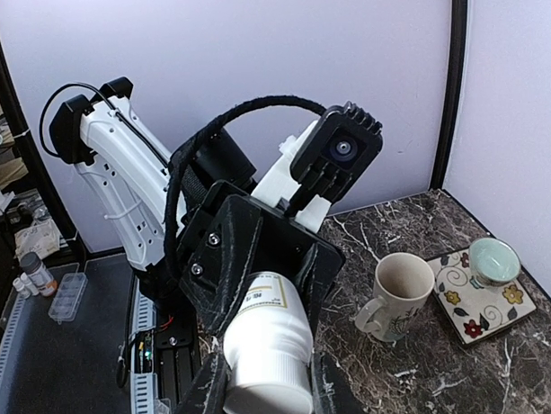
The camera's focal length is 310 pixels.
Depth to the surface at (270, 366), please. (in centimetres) Somewhere near 8.0 centimetres.
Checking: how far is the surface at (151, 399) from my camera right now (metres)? It's roughly 0.405 metres from the lens.
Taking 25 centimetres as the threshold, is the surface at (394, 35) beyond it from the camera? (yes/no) yes
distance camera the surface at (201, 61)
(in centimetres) 52.3 centimetres.
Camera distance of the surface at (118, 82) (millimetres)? 328 millimetres from the camera.
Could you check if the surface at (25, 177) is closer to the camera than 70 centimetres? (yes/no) no
